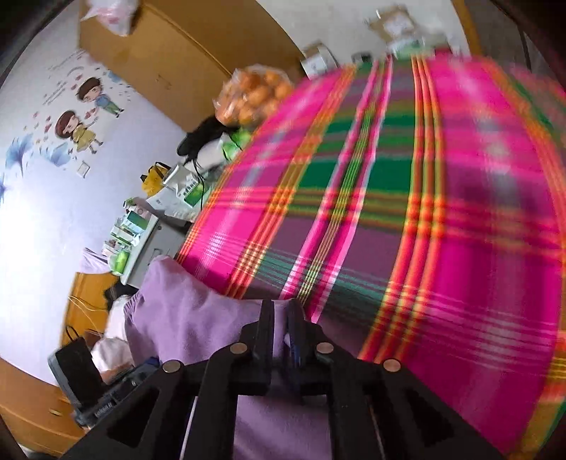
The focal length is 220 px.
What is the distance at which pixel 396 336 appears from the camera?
10.3 cm

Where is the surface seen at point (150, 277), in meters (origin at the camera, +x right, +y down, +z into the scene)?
(-0.197, 0.043, 0.284)

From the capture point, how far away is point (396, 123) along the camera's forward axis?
169mm

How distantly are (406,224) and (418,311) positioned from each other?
5.9cm

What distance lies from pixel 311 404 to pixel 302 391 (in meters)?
0.051

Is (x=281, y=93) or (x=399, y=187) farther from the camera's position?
(x=281, y=93)

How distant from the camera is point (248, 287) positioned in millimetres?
189

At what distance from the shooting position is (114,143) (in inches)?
39.99

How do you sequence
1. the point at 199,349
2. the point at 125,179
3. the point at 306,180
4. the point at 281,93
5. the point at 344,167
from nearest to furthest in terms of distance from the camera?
the point at 199,349 → the point at 344,167 → the point at 306,180 → the point at 281,93 → the point at 125,179

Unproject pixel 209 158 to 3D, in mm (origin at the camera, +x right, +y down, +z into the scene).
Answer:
(-262, -331, 716)

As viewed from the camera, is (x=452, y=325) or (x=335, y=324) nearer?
(x=452, y=325)

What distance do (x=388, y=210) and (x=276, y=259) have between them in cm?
9.8

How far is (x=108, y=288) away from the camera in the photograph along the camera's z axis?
1006 millimetres

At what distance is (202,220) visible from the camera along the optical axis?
30.6 centimetres

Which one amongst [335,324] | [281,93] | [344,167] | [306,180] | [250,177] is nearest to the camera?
[335,324]

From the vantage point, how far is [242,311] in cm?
15.7

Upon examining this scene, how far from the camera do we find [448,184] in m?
0.117

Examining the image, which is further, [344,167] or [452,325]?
[344,167]

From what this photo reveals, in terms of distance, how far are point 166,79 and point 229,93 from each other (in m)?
0.643

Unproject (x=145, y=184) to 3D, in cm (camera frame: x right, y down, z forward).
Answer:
(-82.4, -38.9, 109.3)

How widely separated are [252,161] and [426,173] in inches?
9.25

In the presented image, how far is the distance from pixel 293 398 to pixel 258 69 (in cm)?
79.7

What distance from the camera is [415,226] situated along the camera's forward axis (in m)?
0.122
